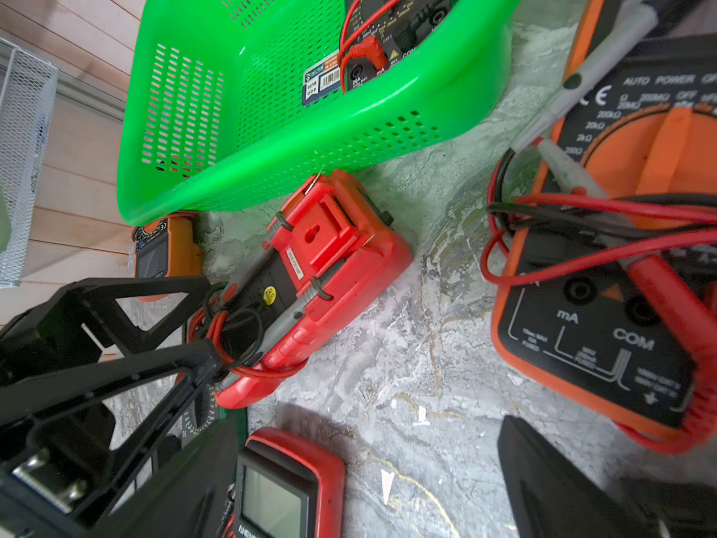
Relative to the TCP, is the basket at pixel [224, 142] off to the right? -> Nope
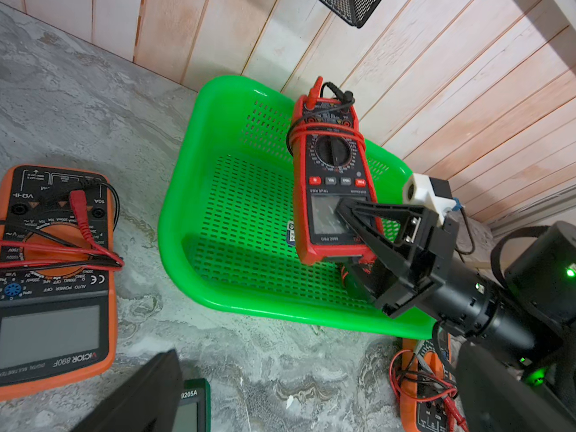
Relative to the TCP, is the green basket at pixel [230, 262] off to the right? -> Nope
